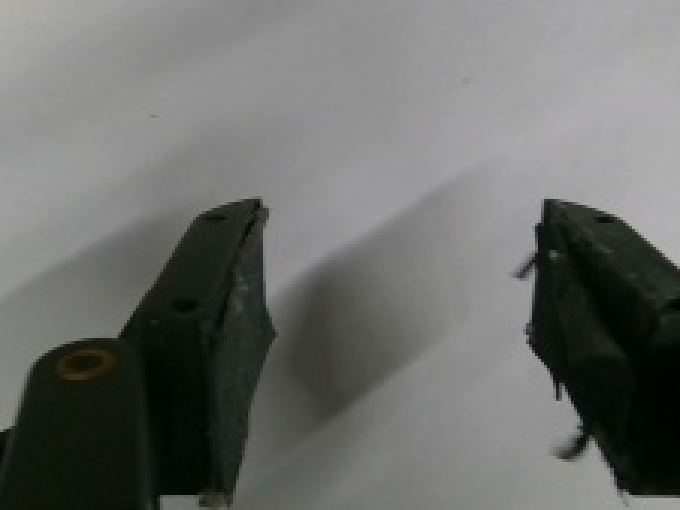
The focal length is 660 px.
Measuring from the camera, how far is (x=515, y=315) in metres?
0.136

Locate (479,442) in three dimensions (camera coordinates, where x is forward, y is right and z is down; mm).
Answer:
(131, 28, 37)

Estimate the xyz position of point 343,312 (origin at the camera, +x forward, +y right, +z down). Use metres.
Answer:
(0.131, 0.001, 0.011)

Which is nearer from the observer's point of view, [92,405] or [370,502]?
[92,405]

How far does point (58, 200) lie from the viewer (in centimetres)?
12.6

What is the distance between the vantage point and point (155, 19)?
0.134 meters

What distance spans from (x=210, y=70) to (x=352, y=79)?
1.17 inches

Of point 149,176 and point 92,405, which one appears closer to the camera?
point 92,405

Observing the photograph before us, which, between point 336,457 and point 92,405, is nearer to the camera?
point 92,405

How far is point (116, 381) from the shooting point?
67 millimetres

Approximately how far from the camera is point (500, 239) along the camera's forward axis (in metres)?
0.138

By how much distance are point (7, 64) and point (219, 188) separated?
4.8 centimetres

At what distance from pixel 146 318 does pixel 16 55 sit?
3.29 inches

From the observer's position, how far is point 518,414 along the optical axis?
0.438ft

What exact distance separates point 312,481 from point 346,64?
0.278 feet

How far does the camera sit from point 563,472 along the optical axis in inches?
5.24

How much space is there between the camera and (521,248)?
0.139 m

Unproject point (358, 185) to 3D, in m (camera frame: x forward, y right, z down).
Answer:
(0.135, 0.004, -0.014)

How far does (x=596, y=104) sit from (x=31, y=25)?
0.400 feet

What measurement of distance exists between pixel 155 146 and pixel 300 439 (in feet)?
0.209

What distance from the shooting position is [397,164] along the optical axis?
0.137 metres
